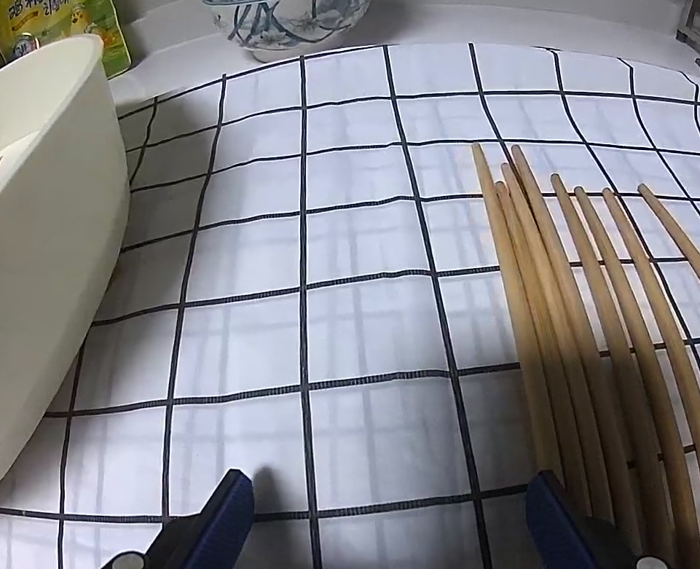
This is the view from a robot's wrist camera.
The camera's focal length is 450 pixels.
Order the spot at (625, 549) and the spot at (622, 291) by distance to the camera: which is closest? The closer one is the spot at (625, 549).
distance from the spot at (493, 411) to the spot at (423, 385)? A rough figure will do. 2 cm or so.
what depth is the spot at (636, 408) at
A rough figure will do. It's roughly 12 cm from the lens.
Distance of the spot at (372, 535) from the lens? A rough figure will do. That's 11 cm.
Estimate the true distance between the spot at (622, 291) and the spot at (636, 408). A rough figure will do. About 5 cm.
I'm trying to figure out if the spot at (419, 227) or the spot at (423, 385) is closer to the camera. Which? The nearer one is the spot at (423, 385).
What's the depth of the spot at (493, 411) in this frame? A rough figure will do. It's roughly 12 cm from the lens.
